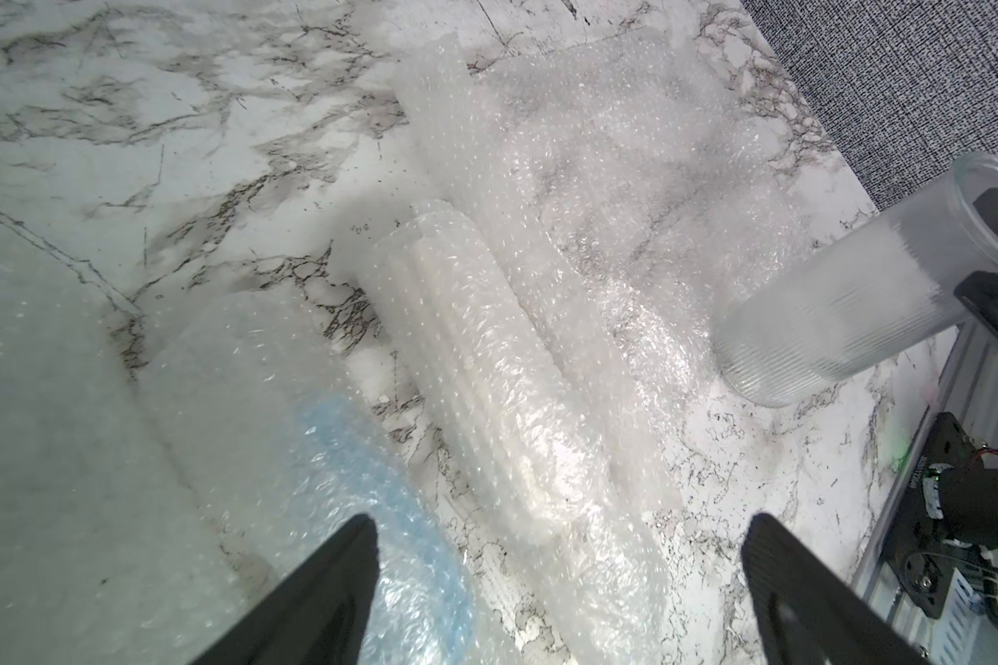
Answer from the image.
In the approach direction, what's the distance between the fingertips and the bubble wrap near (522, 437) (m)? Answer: 0.090 m
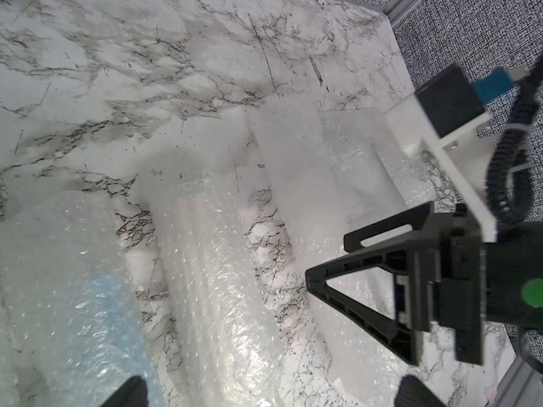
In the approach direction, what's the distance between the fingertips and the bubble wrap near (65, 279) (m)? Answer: 0.090 m
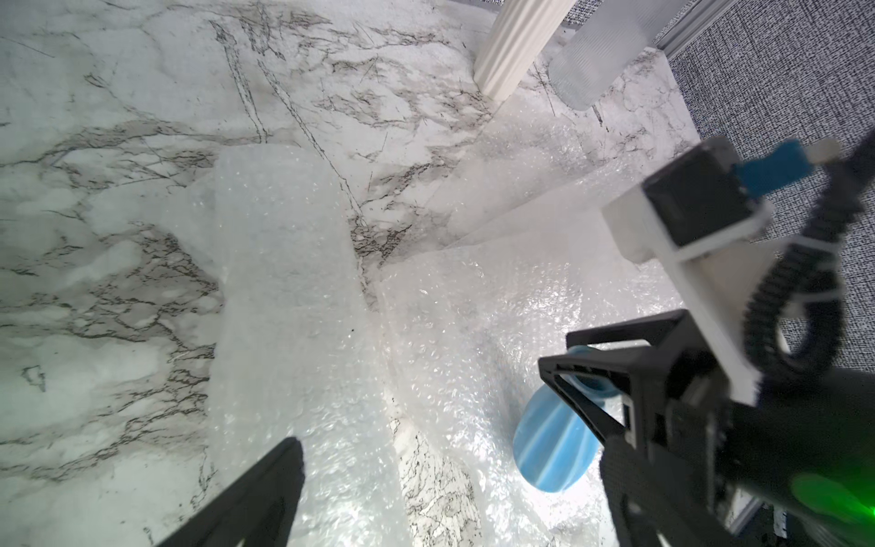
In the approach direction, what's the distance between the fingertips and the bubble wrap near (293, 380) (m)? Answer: 0.057 m
